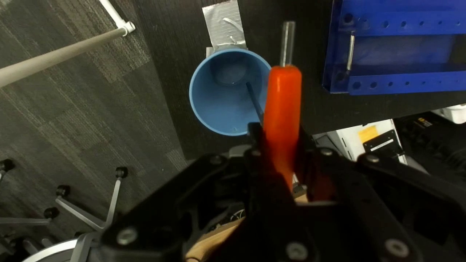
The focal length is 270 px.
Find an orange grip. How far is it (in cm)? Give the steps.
Location: (282, 114)
Endpoints: (263, 125), (299, 127)
Size in pixels = √((299 - 263)² + (127 - 125)²) = 36 px
Physical size ≈ 1.9 cm
Depth = focal length × physical size / size in pixels = 270 × 1.9 / 36 = 14.2 cm
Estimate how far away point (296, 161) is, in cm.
15.2
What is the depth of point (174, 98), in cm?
39.5
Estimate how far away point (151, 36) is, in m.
0.361
